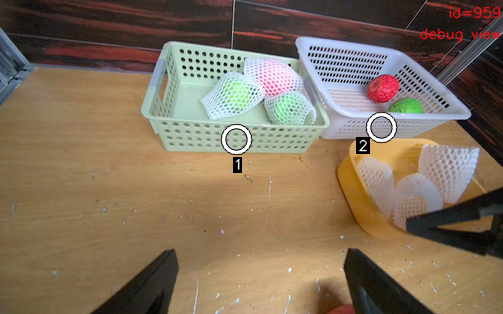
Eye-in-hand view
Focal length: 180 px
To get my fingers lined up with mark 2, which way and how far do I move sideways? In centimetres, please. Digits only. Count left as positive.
-24.8

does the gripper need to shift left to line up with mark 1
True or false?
True

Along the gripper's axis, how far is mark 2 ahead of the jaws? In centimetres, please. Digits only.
28.0

